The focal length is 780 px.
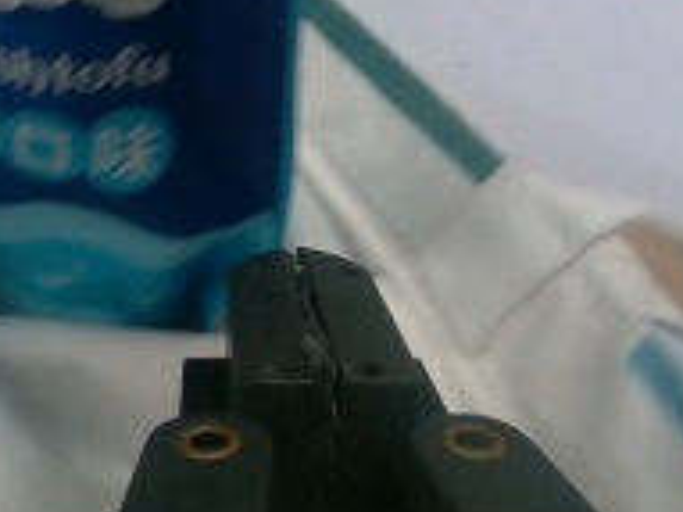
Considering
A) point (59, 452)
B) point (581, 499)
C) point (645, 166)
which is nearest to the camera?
point (581, 499)

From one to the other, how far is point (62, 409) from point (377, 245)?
0.104 meters

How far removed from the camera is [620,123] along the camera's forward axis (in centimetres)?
30.9

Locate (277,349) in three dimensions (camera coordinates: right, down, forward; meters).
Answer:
(-0.007, 0.010, 0.085)

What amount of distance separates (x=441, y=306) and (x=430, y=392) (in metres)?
0.145

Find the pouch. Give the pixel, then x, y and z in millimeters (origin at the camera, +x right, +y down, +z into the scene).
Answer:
(62, 59), at (-45, -32, 120)

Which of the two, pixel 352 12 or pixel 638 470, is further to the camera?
pixel 352 12

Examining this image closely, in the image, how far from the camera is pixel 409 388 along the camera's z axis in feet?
0.264

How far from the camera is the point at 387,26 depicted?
0.338 m

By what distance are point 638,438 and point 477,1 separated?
0.710 feet

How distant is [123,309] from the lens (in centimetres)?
16.4

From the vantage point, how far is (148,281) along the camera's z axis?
15.8 cm

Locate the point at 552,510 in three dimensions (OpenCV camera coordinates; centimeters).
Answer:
(1.7, 2.0, 6.5)

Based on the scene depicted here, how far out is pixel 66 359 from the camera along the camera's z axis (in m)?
0.169

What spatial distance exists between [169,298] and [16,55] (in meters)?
0.062

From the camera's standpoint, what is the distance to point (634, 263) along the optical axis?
226mm

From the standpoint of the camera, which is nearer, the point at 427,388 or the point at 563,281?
the point at 427,388

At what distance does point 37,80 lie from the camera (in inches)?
4.83
